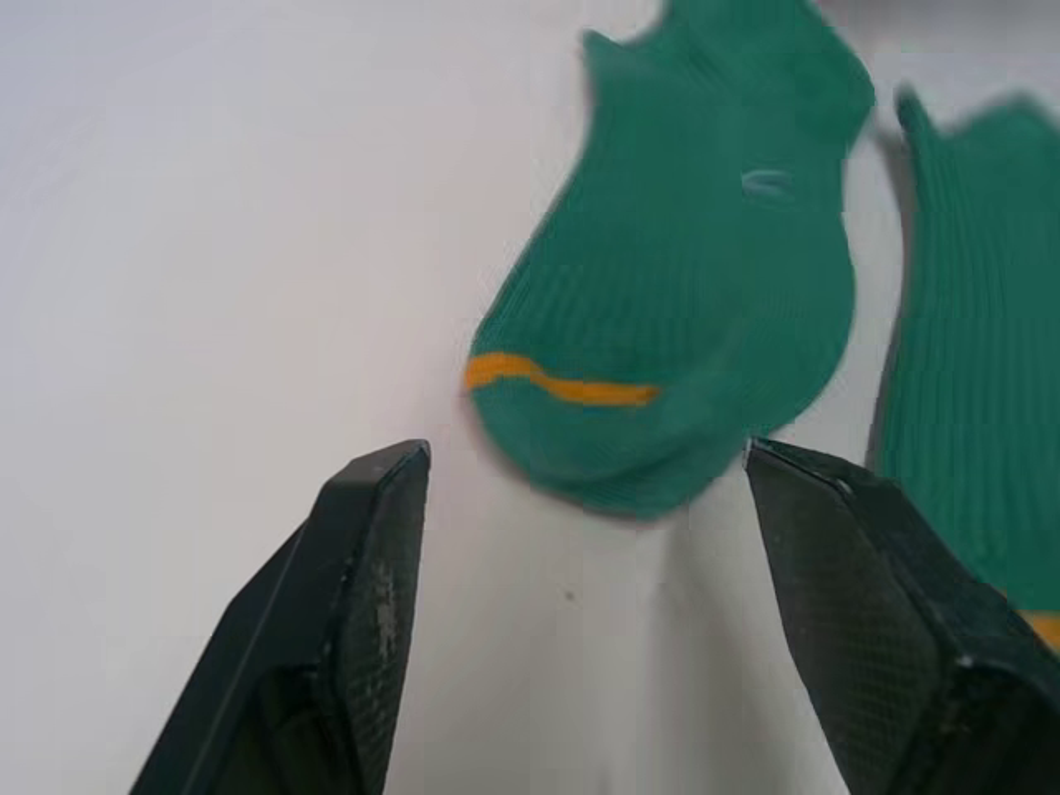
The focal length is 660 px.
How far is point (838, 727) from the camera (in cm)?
7.2
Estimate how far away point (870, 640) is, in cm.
6.6
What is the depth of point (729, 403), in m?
0.120
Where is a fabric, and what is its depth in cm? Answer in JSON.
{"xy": [668, 322], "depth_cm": 13.2}
